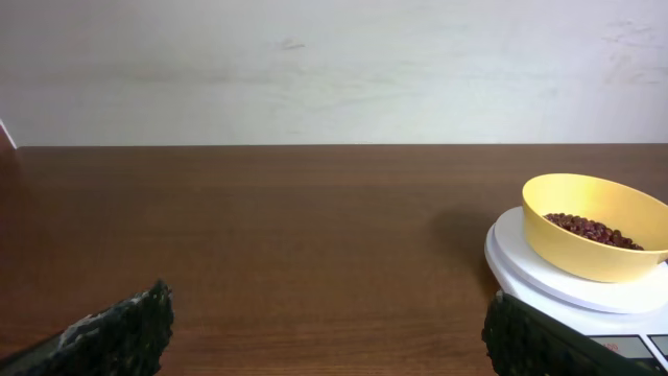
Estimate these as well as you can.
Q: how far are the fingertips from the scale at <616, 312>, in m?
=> About 0.293m.
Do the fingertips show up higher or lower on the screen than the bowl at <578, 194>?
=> Lower.
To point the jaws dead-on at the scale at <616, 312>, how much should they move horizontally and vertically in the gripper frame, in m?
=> Right: 0.226m and down: 0.135m.
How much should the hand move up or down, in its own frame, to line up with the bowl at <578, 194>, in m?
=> Down: 0.085m.
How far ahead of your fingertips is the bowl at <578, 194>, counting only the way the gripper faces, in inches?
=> About 9.3in.
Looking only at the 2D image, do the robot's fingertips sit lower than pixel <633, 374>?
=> No.
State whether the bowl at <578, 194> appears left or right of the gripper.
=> Right.
